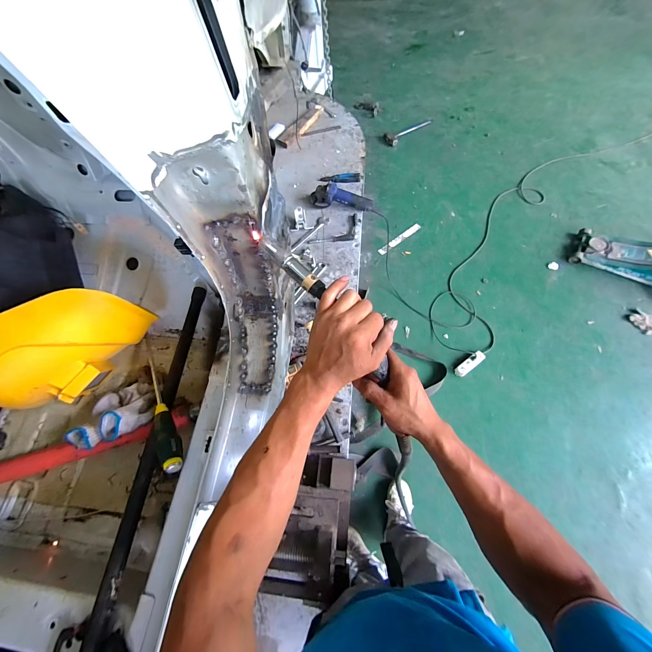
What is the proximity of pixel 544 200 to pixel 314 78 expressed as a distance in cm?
196.7

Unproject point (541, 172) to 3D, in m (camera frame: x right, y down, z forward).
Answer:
(1.655, -1.181, 2.119)

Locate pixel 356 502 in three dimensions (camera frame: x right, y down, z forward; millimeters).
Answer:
(141, 815, 1272)

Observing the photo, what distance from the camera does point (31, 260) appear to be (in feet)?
2.121

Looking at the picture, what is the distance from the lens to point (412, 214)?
1.994m

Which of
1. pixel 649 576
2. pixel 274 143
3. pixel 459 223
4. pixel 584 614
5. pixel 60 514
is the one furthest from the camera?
pixel 459 223

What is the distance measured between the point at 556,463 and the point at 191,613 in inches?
62.53

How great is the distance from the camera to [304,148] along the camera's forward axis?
157.2cm

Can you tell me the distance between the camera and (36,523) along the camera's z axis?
0.540 m

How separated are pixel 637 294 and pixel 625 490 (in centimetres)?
113.6

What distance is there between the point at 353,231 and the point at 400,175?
1346mm

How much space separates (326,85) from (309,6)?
0.433 metres

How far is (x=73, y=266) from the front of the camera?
644 millimetres

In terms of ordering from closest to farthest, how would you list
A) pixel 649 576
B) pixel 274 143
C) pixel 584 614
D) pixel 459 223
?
1. pixel 584 614
2. pixel 649 576
3. pixel 274 143
4. pixel 459 223

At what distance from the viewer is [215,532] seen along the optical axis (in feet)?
0.873

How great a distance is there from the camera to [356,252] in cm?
120.7

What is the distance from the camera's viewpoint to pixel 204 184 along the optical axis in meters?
0.319

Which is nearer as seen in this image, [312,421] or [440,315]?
[312,421]

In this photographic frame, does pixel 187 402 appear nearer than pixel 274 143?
Yes

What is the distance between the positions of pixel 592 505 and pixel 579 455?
19.4 centimetres

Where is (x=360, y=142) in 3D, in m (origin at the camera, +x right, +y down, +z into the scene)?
(0.195, -1.035, 1.558)

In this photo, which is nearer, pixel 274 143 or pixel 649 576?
pixel 649 576

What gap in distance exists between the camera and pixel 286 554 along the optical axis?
55.5 centimetres
